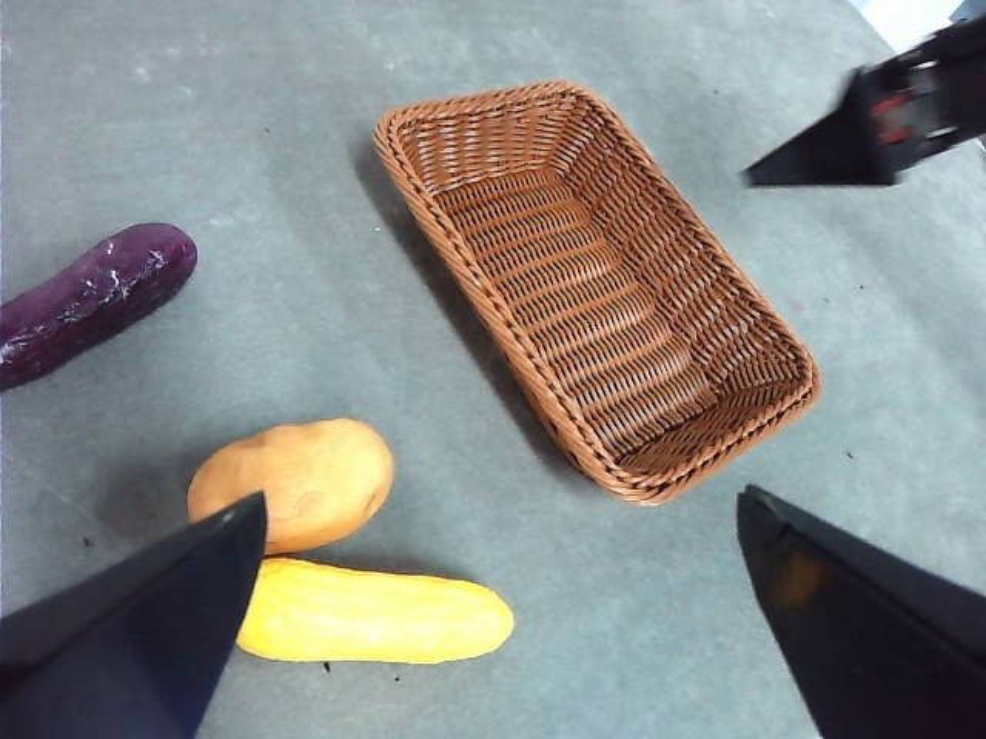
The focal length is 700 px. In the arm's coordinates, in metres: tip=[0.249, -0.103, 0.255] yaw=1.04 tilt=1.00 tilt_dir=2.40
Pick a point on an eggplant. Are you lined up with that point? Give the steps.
Eggplant: pixel (91, 300)
Where the gripper would land if lowered vertically: (346, 717)
Gap right in the image: about -0.152 m
Gap up in the image: about 0.176 m
Image right, in the arm's axes = (cos(yaw), sin(yaw)) = (cos(1.04), sin(1.04)) = (0.506, 0.862)
Image up, in the arm's axes = (-sin(yaw), cos(yaw)) = (-0.862, 0.506)
Move = gap right * image right + gap up * image up = -0.152 * (0.506, 0.862) + 0.176 * (-0.862, 0.506) = (-0.229, -0.042) m
Target = tip + move = (0.249, -0.103) + (-0.229, -0.042) = (0.020, -0.145) m
Length of the move = sqrt((-0.229)^2 + (-0.042)^2) = 0.233 m
Lined up (within 0.02 m)? 0.233 >= 0.02, so no
